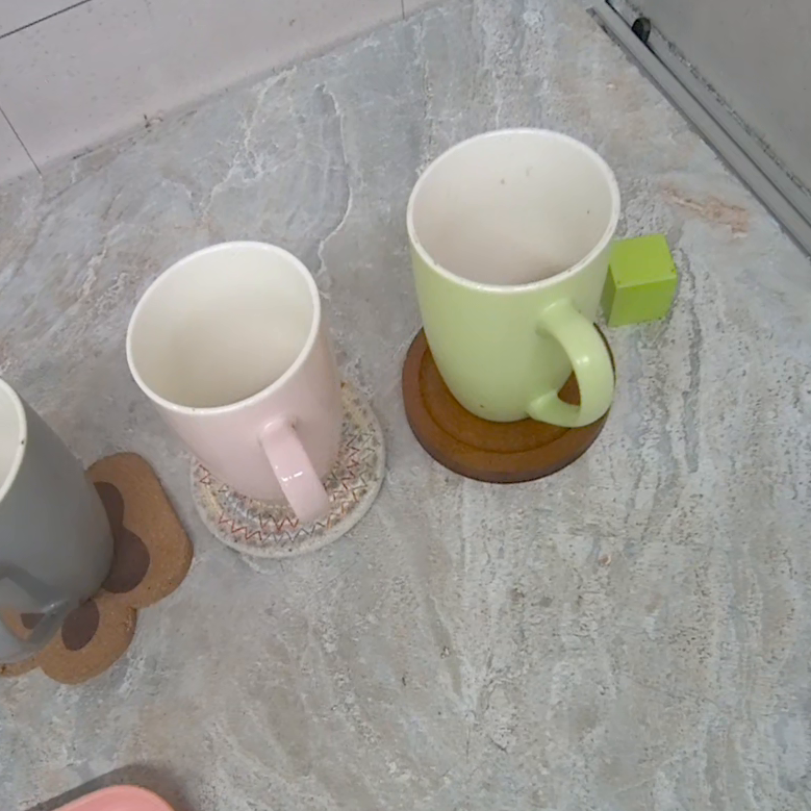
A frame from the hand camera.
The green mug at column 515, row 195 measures 7.4 centimetres across.
